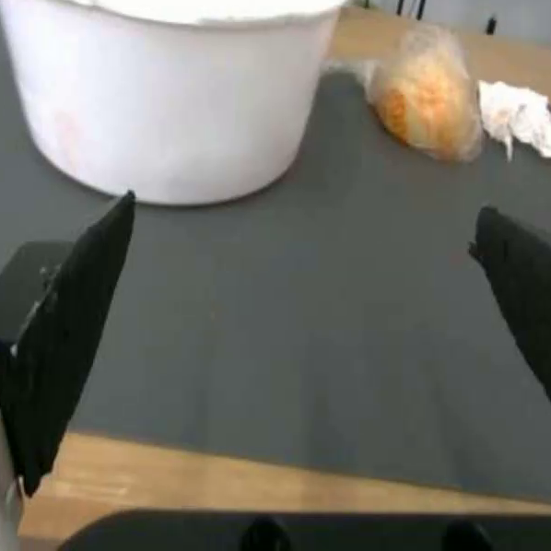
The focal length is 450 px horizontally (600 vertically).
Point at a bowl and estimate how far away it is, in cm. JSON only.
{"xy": [169, 55], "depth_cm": 20.1}
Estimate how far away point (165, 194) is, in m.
0.242
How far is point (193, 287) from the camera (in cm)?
21.1
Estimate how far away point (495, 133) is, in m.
0.405
